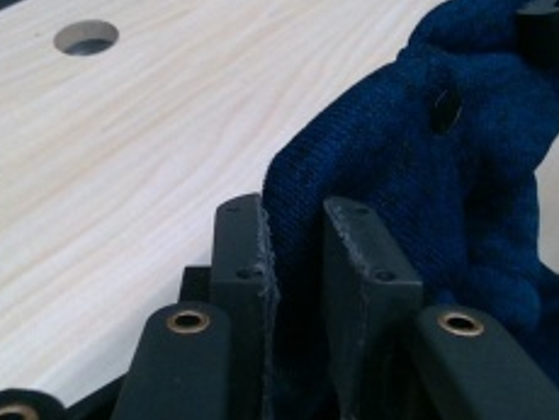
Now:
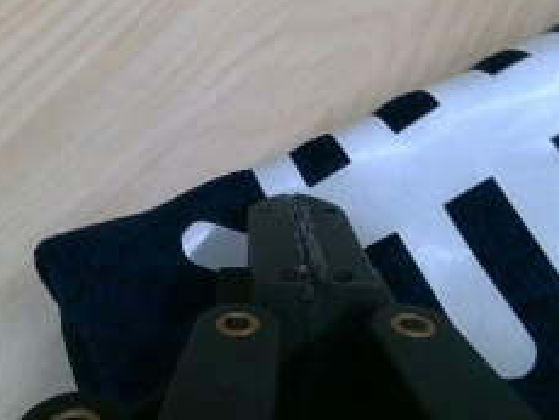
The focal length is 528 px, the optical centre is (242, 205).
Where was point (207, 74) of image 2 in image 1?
hidden
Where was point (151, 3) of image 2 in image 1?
hidden
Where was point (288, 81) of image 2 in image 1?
hidden
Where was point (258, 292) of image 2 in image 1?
on the gripper
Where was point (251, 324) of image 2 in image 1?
on the gripper
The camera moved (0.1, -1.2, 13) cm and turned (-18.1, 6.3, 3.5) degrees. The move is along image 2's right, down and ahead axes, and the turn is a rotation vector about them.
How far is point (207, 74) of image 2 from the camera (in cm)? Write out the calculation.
In image 1: hidden, so can't triangulate
Depth by eye: about 14.1 cm
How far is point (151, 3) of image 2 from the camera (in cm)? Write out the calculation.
In image 1: hidden, so can't triangulate
Depth by eye: about 14.8 cm
